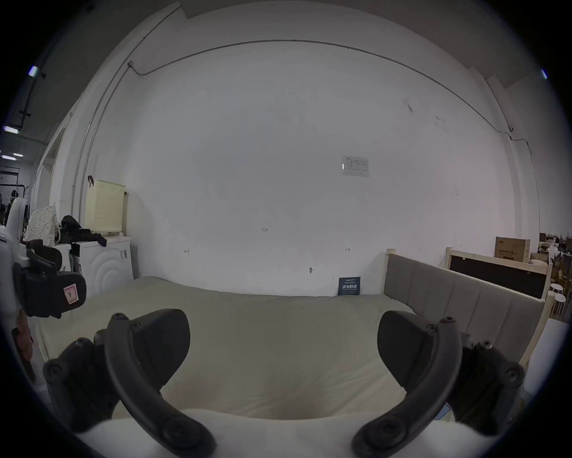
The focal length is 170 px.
Of point 147,157 and point 320,333, the lower depth value goes to point 320,333.
Comparing point 246,345 and point 301,134, the smaller distance from the camera belongs to point 246,345.
Going straight from point 301,134 to point 188,144 covers 96.6 centimetres.
Point 409,214 is at a depth of 118.4 centimetres.
